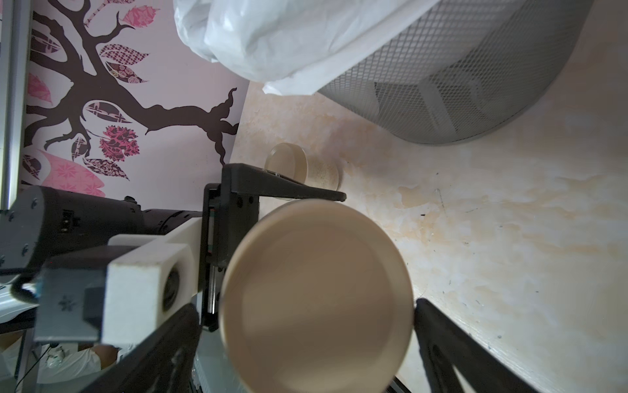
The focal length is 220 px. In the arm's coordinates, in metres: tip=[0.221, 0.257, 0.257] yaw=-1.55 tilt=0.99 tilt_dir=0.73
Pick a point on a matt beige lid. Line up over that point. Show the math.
Matt beige lid: pixel (317, 305)
Going straight down, the gripper lands at: (307, 314)
Error right in the image ≈ 0.009 m
Error up in the image ≈ 0.005 m
Image right, in the arm's axes = (cos(yaw), sin(yaw)) = (cos(-1.55), sin(-1.55)) = (0.021, -1.000)
Image up, in the arm's axes = (-sin(yaw), cos(yaw)) = (1.000, 0.021)
Move = error right * image right + error up * image up = 0.009 * (0.021, -1.000) + 0.005 * (1.000, 0.021) = (0.005, -0.009) m
Goal = tip + move = (0.221, 0.257) + (0.005, -0.009) = (0.226, 0.248) m
Distance to move = sqrt(0.005^2 + (-0.009)^2) = 0.010 m
Lined up before moving (within 0.02 m)? 0.010 < 0.02, so yes
